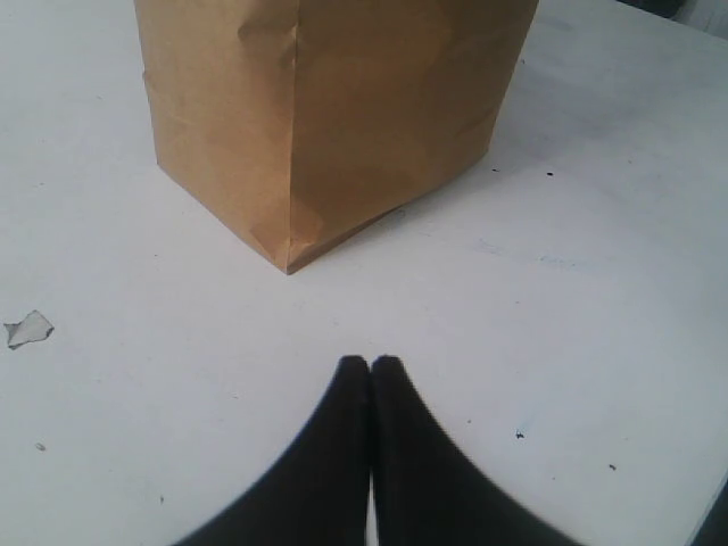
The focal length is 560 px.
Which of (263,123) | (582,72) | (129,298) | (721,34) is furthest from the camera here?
(721,34)

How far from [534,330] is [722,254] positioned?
175 millimetres

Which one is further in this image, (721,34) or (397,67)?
(721,34)

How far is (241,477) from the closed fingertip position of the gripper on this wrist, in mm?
134

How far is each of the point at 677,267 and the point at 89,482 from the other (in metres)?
0.358

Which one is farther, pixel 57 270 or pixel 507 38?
pixel 507 38

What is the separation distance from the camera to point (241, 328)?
0.930 ft

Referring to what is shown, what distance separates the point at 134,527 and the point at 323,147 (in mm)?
177

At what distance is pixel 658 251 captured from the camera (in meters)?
0.383

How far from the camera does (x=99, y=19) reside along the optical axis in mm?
519

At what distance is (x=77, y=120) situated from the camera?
0.398 m

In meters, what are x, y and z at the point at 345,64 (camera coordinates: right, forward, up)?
(-0.007, 0.250, 0.082)

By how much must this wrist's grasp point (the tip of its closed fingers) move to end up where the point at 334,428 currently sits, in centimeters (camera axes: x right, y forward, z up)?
(-0.6, -3.3, 0.4)

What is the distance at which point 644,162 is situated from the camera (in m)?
0.468

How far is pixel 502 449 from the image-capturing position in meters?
0.258

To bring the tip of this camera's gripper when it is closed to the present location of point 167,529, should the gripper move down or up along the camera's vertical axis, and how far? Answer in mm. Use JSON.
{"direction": "down", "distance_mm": 73}

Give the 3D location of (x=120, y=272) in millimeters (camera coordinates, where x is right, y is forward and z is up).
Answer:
(-128, 299, -13)

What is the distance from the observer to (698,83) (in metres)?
0.606

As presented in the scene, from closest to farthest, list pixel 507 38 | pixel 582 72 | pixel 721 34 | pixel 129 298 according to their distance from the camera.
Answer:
pixel 129 298
pixel 507 38
pixel 582 72
pixel 721 34

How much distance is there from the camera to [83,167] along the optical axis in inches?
14.19

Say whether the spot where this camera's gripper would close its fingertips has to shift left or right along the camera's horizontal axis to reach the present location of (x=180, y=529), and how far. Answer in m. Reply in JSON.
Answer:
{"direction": "left", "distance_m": 0.069}

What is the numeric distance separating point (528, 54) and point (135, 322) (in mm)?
508

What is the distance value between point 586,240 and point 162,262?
0.894ft

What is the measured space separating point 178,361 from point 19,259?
109mm

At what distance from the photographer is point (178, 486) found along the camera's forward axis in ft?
0.728

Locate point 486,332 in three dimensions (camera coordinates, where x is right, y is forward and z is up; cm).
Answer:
(6.8, 30.8, -4.7)

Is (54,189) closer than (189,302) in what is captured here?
No
